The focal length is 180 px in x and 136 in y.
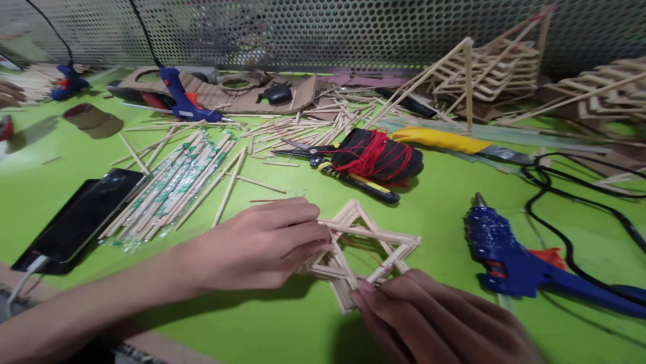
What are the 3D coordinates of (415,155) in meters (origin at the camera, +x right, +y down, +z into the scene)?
(0.101, -0.040, 0.231)

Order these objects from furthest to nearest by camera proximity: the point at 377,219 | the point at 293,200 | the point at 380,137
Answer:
1. the point at 377,219
2. the point at 380,137
3. the point at 293,200

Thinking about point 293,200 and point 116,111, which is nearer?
point 293,200

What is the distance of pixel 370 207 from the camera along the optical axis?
0.824 ft

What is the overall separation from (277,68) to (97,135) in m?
0.422

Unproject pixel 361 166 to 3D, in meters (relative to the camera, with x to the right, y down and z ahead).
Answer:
(0.041, -0.023, 0.217)

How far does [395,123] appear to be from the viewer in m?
0.330

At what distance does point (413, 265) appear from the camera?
218mm

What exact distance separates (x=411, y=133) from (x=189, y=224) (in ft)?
1.165

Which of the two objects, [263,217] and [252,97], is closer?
[263,217]

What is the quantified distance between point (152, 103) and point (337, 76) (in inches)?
15.26

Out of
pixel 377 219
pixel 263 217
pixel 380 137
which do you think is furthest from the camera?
pixel 377 219

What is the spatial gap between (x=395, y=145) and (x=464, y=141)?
12.9cm

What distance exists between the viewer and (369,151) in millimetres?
208

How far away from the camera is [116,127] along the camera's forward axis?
28.7 cm

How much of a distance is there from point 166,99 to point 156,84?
0.034 meters

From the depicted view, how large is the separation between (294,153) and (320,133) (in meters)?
0.072

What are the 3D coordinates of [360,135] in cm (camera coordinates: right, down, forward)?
(3.9, -6.8, 21.2)

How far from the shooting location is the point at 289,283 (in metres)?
0.195

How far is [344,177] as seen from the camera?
255 mm

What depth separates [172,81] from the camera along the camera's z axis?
0.248 meters

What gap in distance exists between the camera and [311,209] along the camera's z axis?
149 mm
